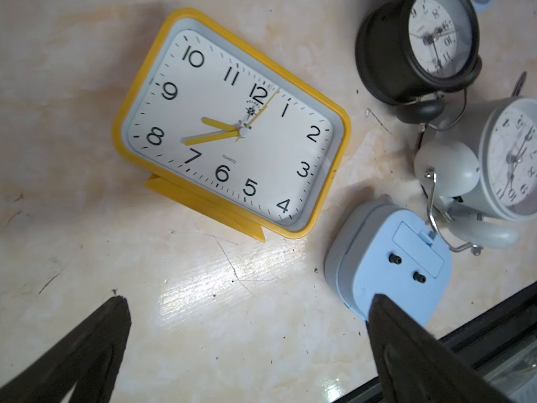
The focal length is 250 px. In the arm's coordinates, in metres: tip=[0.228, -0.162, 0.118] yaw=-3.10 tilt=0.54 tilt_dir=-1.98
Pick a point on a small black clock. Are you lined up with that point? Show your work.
Small black clock: at (418, 40)
Where the gripper would land: (210, 240)
Gap right in the image ≈ 0.164 m
Gap up in the image ≈ 0.149 m
Image right, in the arm's axes = (cos(yaw), sin(yaw)) = (cos(-3.10), sin(-3.10)) = (-0.999, -0.042)
Image up, in the arm's axes = (-sin(yaw), cos(yaw)) = (0.042, -0.999)
Move = gap right × image right + gap up × image up = 0.164 × (-0.999, -0.042) + 0.149 × (0.042, -0.999) = (-0.158, -0.156) m
Goal = tip + move = (0.228, -0.162) + (-0.158, -0.156) = (0.070, -0.318) m
Length of the move = √((-0.158)² + (-0.156)²) = 0.222 m
Lined up (within 0.02 m)? 0.222 ≥ 0.02, so no
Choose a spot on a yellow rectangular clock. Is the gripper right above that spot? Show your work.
Yellow rectangular clock: at (232, 126)
Where the gripper would land: (210, 240)
Gap right in the image ≈ 0.012 m
Gap up in the image ≈ 0.080 m
Image right, in the arm's axes = (cos(yaw), sin(yaw)) = (cos(-3.10), sin(-3.10)) = (-0.999, -0.042)
Image up, in the arm's axes = (-sin(yaw), cos(yaw)) = (0.042, -0.999)
Move = gap right × image right + gap up × image up = 0.012 × (-0.999, -0.042) + 0.080 × (0.042, -0.999) = (-0.009, -0.080) m
Goal = tip + move = (0.228, -0.162) + (-0.009, -0.080) = (0.219, -0.242) m
Length of the move = √((-0.009)² + (-0.080)²) = 0.081 m
Lined up (within 0.02 m)? 0.081 ≥ 0.02, so no
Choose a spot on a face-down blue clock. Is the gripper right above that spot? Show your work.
Face-down blue clock: at (391, 262)
Where the gripper would land: (210, 240)
Gap right in the image ≈ 0.136 m
Gap up in the image ≈ -0.017 m
Image right, in the arm's axes = (cos(yaw), sin(yaw)) = (cos(-3.10), sin(-3.10)) = (-0.999, -0.042)
Image up, in the arm's axes = (-sin(yaw), cos(yaw)) = (0.042, -0.999)
Move = gap right × image right + gap up × image up = 0.136 × (-0.999, -0.042) + (-0.017) × (0.042, -0.999) = (-0.137, 0.011) m
Goal = tip + move = (0.228, -0.162) + (-0.137, 0.011) = (0.091, -0.151) m
Length of the move = √((-0.137)² + 0.011²) = 0.137 m
Lined up (within 0.02 m)? 0.137 ≥ 0.02, so no
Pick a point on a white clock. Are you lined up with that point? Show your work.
White clock: at (511, 157)
Where the gripper would land: (210, 240)
Gap right in the image ≈ 0.256 m
Gap up in the image ≈ 0.060 m
Image right, in the arm's axes = (cos(yaw), sin(yaw)) = (cos(-3.10), sin(-3.10)) = (-0.999, -0.042)
Image up, in the arm's axes = (-sin(yaw), cos(yaw)) = (0.042, -0.999)
Move = gap right × image right + gap up × image up = 0.256 × (-0.999, -0.042) + 0.060 × (0.042, -0.999) = (-0.253, -0.071) m
Goal = tip + move = (0.228, -0.162) + (-0.253, -0.071) = (-0.025, -0.233) m
Length of the move = √((-0.253)² + (-0.071)²) = 0.263 m
Lined up (within 0.02 m)? 0.263 ≥ 0.02, so no
